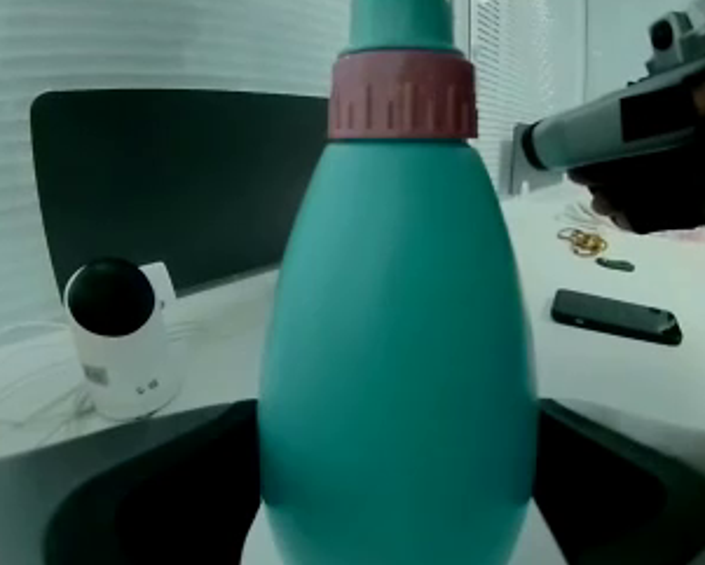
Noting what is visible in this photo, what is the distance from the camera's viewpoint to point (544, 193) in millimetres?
1130

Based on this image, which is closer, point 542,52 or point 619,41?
point 542,52

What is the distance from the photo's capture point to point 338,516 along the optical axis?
0.212 feet

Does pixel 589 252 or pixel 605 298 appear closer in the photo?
pixel 605 298

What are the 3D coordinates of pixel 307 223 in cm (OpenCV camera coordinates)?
(-0.8, -1.1, 6.4)

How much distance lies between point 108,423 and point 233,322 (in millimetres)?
170

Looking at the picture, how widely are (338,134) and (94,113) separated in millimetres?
389

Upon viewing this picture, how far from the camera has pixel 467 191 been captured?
0.188 feet

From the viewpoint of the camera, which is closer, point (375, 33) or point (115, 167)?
point (375, 33)

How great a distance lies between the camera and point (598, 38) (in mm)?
1190

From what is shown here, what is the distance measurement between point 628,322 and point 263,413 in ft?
1.301

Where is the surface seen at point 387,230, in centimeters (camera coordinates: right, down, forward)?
(0.6, -0.8, 5.6)

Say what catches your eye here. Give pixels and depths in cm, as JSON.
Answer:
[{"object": "upright teal spray bottle", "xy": [397, 385], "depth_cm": 5.7}]

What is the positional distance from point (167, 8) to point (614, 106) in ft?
1.642

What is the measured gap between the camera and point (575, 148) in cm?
13.0

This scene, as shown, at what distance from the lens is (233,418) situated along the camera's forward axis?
72 mm

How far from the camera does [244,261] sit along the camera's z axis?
1.609 ft

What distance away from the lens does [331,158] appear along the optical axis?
63 millimetres
